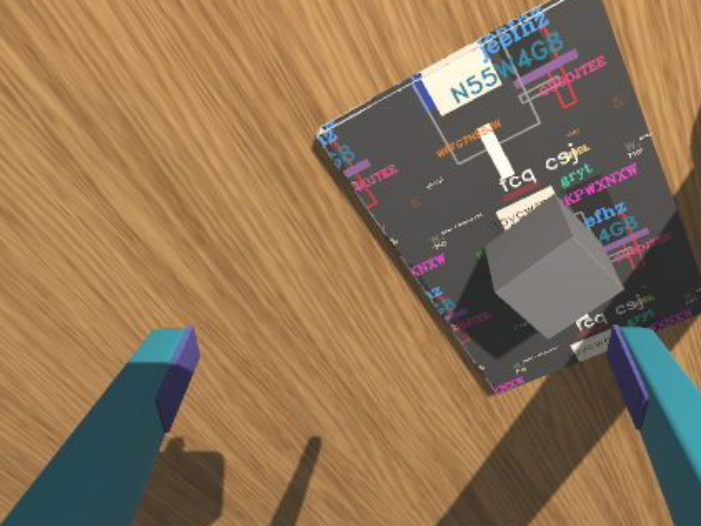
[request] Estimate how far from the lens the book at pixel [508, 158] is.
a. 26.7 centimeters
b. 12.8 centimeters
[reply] a
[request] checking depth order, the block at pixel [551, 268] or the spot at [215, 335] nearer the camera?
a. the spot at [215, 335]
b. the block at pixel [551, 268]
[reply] b
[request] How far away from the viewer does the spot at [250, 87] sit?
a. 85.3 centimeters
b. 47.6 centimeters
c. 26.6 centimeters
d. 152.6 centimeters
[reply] c
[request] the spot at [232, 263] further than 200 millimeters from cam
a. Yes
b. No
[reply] a
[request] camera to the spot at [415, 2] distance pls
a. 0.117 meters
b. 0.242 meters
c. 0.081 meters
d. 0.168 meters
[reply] b
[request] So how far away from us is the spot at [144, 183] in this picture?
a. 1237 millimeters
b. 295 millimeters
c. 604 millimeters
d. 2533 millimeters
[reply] b
